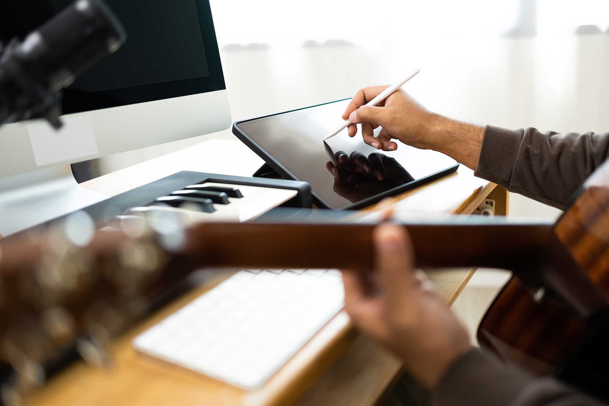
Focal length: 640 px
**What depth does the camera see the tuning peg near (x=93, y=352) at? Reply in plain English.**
Depth: 17.4in.

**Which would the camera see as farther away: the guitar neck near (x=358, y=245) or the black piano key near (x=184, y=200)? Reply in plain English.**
That's the black piano key.

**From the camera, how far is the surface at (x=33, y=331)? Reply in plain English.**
Maybe 16.6in.

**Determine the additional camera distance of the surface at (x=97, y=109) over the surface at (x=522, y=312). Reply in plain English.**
Looks like 5.3in.

